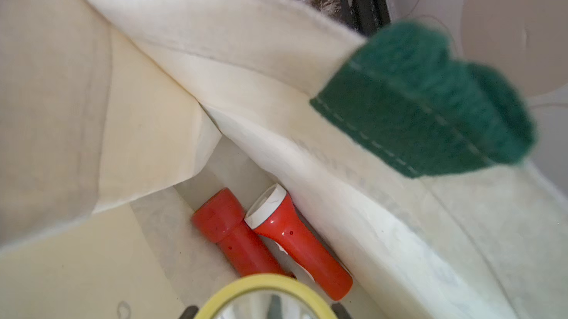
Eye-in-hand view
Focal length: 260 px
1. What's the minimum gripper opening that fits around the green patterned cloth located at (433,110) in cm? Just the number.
3.8
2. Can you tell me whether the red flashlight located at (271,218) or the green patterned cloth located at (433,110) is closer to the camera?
green patterned cloth
